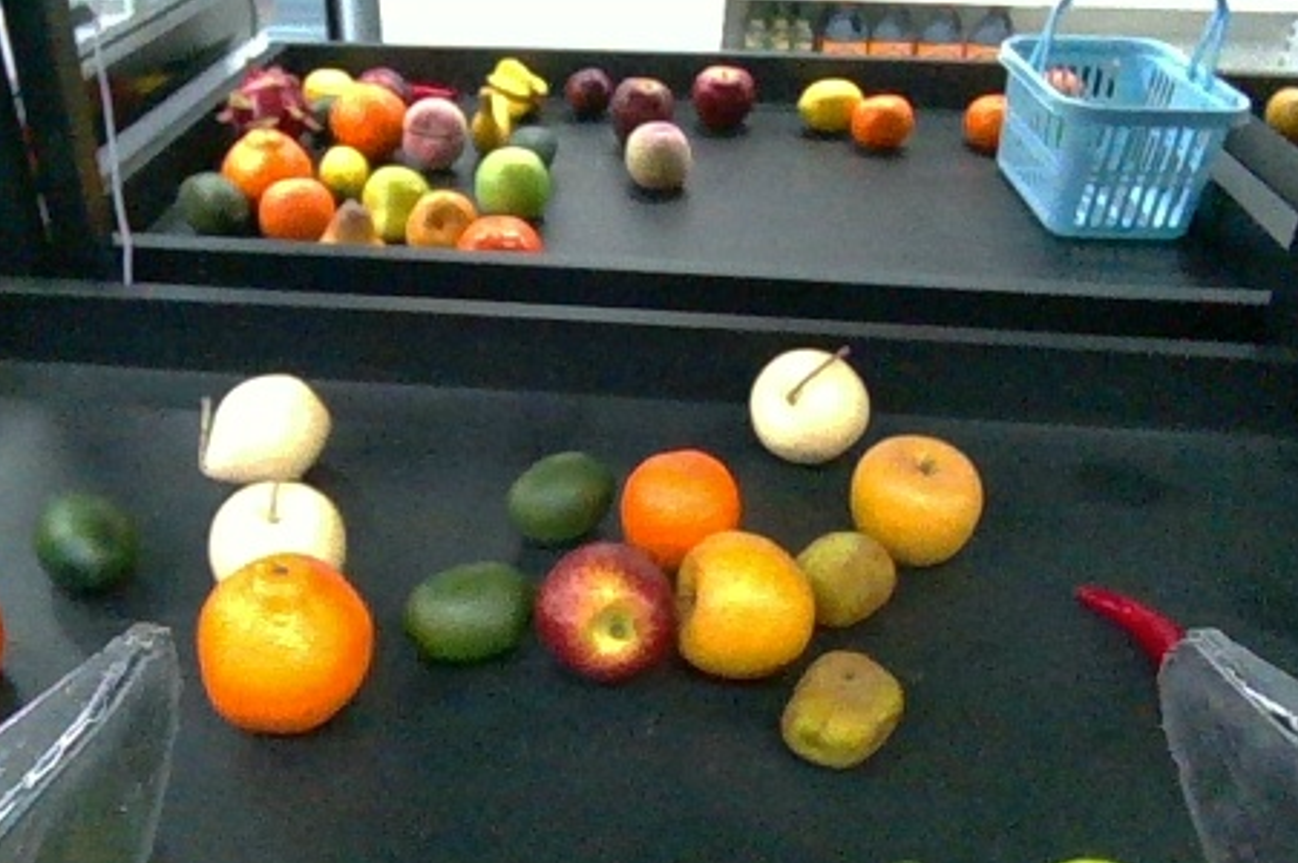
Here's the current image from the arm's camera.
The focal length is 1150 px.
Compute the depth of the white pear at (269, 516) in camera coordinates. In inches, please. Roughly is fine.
28 inches.
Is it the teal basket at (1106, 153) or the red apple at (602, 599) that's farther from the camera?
Probably the teal basket.
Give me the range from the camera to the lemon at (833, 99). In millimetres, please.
1695 millimetres or so.
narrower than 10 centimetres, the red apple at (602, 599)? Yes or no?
Yes
